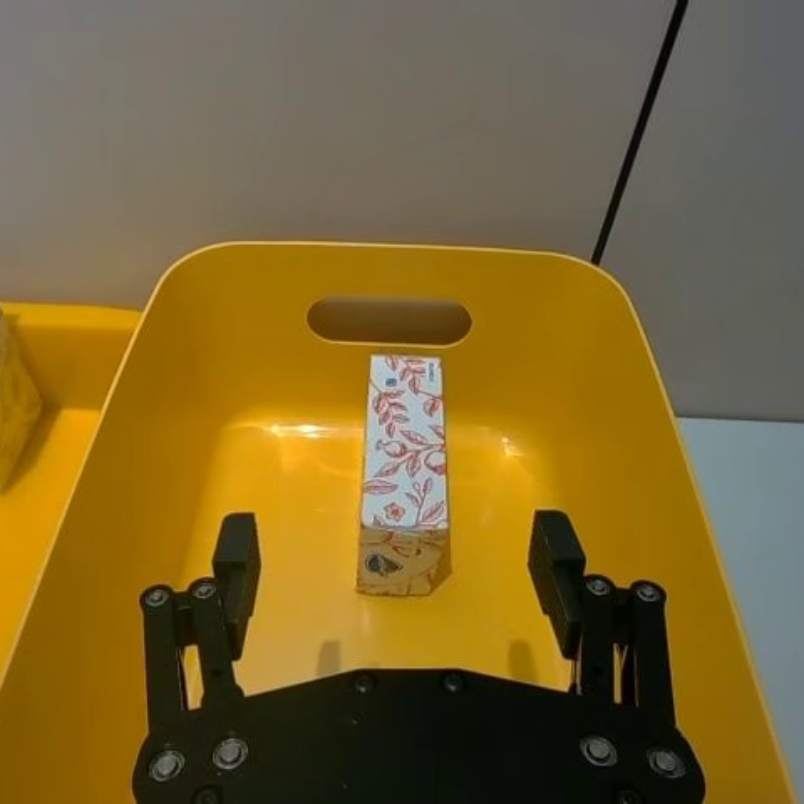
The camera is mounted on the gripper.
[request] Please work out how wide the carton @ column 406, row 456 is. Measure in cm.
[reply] The carton @ column 406, row 456: about 3.5 cm.
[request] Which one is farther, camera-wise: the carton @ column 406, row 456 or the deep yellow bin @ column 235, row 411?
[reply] That would be the deep yellow bin.
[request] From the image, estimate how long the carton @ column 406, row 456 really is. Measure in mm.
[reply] Probably 113 mm.
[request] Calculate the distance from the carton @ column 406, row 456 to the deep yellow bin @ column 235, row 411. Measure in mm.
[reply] I'd say 122 mm.
